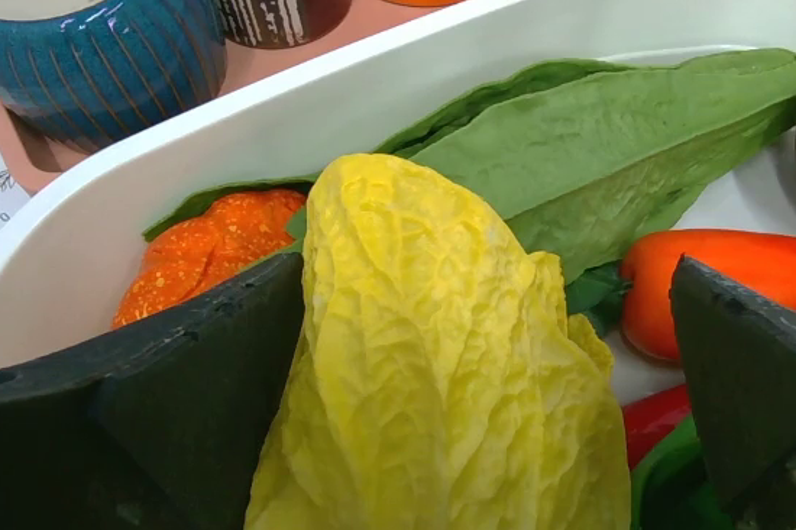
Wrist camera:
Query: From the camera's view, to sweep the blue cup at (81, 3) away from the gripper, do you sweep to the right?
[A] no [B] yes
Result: [A]
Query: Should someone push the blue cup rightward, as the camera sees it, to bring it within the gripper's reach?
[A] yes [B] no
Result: [A]
